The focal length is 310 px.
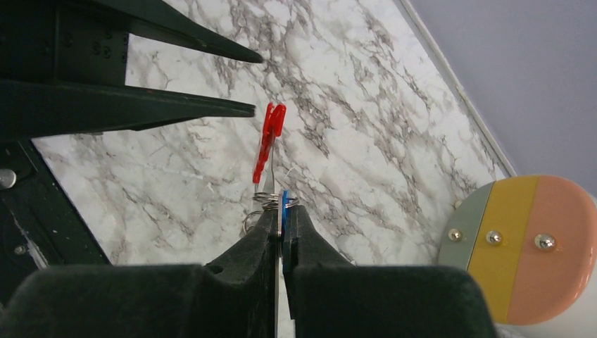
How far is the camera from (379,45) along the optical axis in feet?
2.036

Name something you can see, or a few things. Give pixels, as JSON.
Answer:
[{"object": "blue-headed key", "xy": [285, 201]}]

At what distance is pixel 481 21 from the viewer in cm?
56.7

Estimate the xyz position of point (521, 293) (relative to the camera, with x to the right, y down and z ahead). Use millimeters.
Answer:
(284, 158, 389)

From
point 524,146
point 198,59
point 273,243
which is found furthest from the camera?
point 524,146

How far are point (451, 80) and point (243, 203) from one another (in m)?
0.514

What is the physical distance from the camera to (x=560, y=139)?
0.563 meters

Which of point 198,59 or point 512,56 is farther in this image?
point 512,56

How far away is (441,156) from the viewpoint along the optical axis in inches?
24.27

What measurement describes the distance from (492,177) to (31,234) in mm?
814

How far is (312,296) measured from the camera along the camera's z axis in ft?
0.108

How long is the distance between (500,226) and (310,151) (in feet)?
1.059

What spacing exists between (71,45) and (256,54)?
0.083 m

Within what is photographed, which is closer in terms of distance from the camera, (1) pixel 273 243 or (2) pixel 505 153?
(1) pixel 273 243

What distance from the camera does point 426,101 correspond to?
0.629m

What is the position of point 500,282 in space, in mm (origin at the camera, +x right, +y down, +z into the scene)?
(278, 155, 420)

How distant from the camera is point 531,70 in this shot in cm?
54.3

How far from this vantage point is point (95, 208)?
0.445 meters
